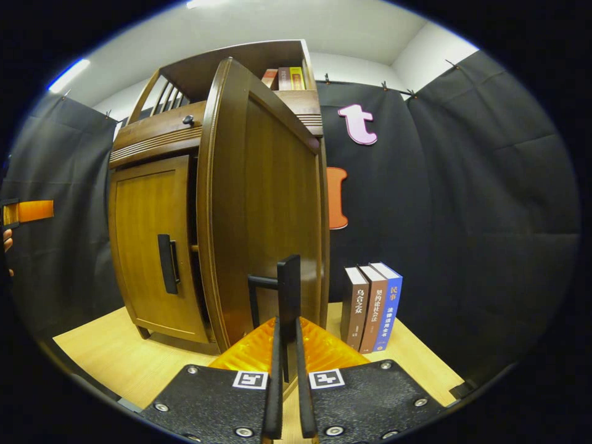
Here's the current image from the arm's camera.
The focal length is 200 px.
<question>Please tell me the depth of pixel (x=361, y=284) as seen from the camera.</question>
<answer>44.3 cm.</answer>
<question>Quick one: depth of pixel (x=393, y=298)?</question>
<answer>42.8 cm.</answer>
<question>In three-dimensional space, how far apart are pixel (x=219, y=324) and pixel (x=384, y=296)?</question>
<answer>42.7 cm.</answer>
<question>How far away does pixel (x=384, y=296) sit from the point where this was shot?</question>
<answer>42.9 cm.</answer>
